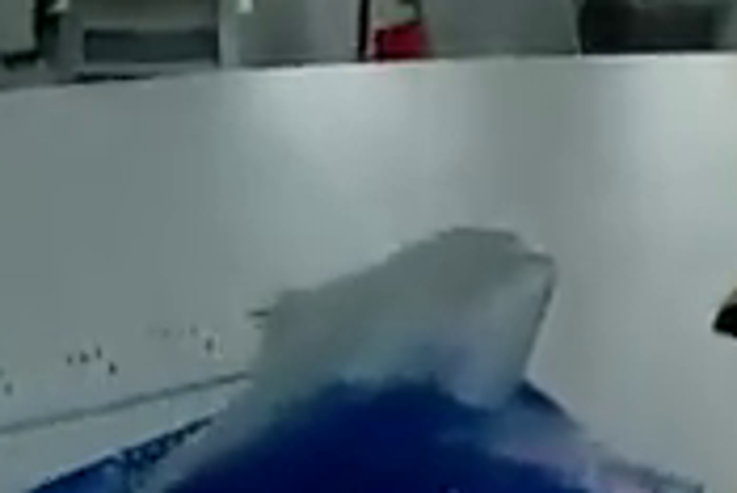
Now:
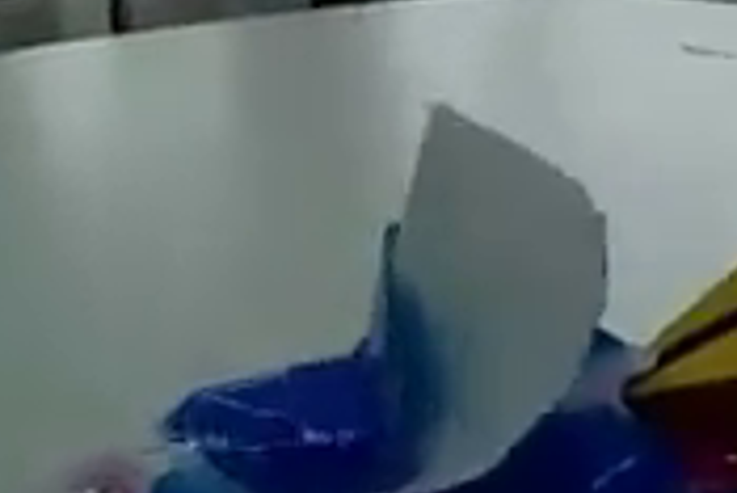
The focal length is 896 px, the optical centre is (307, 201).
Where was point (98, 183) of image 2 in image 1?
[570, 219]
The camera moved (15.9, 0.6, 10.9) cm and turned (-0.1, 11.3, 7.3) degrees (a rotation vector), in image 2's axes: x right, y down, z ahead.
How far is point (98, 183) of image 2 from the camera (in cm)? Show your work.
Match in image 1: (570, 219)
Lens distortion: too large to triangulate
Estimated depth ≈ 44.3 cm
